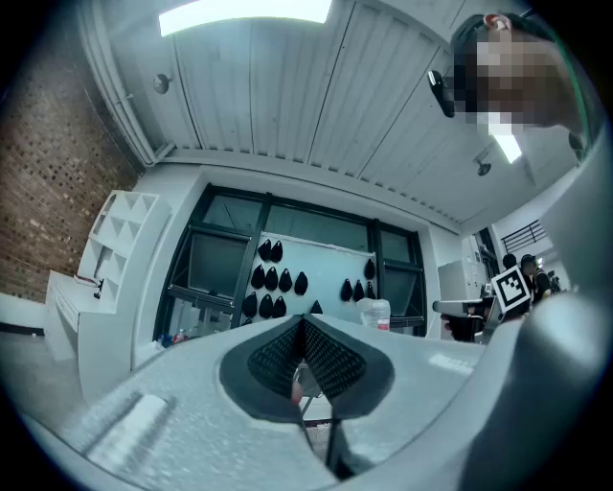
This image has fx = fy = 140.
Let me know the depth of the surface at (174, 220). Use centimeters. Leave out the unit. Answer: 130.4
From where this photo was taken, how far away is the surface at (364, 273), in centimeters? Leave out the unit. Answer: 188.6
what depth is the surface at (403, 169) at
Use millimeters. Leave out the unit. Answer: 1592
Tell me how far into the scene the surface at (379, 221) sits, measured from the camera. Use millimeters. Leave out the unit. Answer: 2221
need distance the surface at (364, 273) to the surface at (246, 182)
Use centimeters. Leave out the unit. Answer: 204.5
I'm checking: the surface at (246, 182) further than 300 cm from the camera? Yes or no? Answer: No.
